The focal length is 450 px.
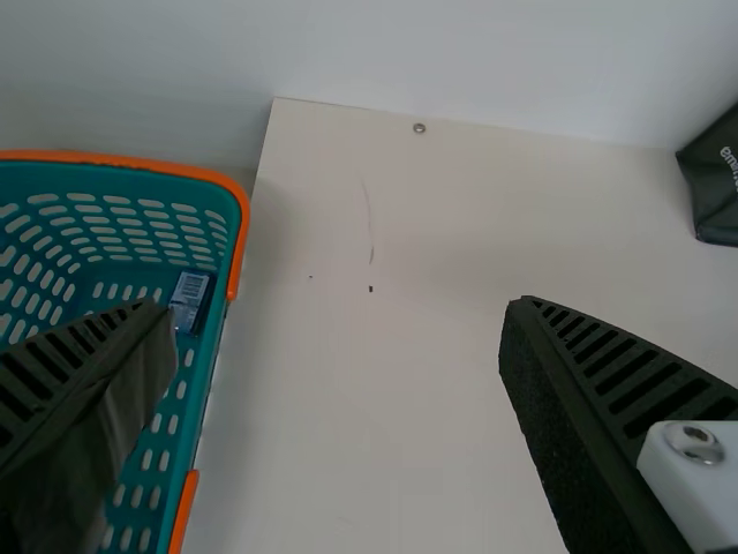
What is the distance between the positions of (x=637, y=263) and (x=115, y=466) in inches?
20.02

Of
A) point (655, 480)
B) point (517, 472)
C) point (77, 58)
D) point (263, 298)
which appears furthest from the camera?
point (77, 58)

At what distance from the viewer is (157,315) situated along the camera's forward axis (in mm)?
105

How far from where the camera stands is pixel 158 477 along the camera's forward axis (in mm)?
469

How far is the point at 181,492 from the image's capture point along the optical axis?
287mm

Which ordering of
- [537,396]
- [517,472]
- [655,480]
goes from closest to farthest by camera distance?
[655,480]
[537,396]
[517,472]

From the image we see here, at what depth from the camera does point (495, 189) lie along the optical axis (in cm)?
49.2

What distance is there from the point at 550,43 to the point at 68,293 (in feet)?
1.927

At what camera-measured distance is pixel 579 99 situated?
491 millimetres

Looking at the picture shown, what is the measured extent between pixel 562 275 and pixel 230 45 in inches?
16.34

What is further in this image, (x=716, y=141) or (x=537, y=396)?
(x=716, y=141)

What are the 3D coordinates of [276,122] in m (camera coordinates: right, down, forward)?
(-0.104, -0.164, 0.502)

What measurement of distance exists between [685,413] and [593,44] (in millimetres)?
463

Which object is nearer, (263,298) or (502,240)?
(263,298)

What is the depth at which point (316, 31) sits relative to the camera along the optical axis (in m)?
0.443

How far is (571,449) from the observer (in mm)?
76

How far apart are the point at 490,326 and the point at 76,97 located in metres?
0.548

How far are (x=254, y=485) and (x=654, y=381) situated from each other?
0.337m

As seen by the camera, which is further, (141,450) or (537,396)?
(141,450)

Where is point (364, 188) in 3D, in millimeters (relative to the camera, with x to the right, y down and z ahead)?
(-4, -85, 475)

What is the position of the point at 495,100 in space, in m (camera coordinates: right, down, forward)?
(0.141, -0.189, 0.501)

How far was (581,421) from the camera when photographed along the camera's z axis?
7.5 centimetres

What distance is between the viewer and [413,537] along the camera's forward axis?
34.3 centimetres
